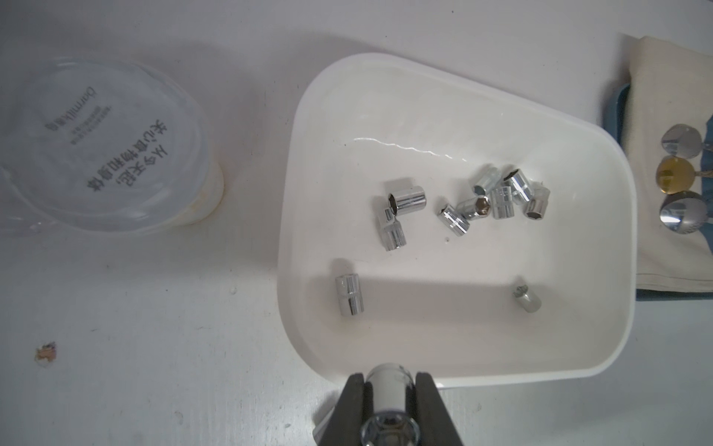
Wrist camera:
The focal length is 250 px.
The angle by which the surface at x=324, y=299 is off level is 0 deg.
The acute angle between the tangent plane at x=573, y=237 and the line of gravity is 6 deg.
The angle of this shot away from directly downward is 14 deg.
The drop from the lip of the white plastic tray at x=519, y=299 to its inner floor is 0.066 metres.
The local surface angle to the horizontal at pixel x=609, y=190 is 86 deg.
